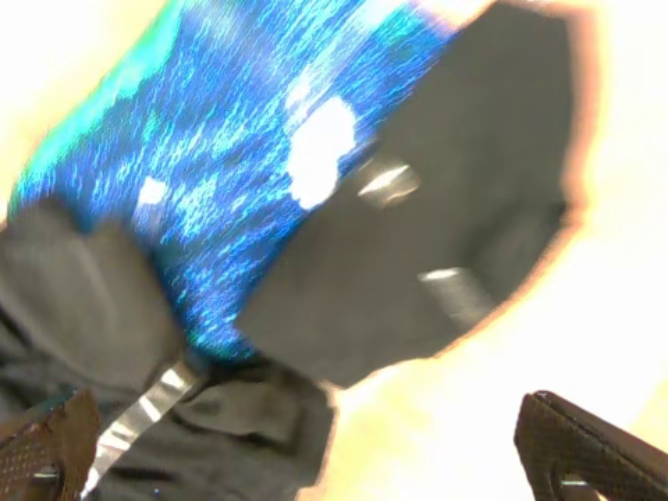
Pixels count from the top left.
Give me the depth of point x=25, y=45. (in cm) Format: JSON -> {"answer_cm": 24.7}
Does point x=50, y=77 appear closer to the camera than point x=351, y=315 in this picture? Format: JSON -> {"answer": false}
checking depth order, point x=240, y=295 or point x=36, y=316 nearer the camera? Format: JSON -> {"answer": "point x=36, y=316"}
Point x=382, y=267 is how far from the camera? (in cm) Format: JSON -> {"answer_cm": 20.6}
Let me know the depth of point x=429, y=272. (in cm) Format: JSON -> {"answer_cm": 21.2}
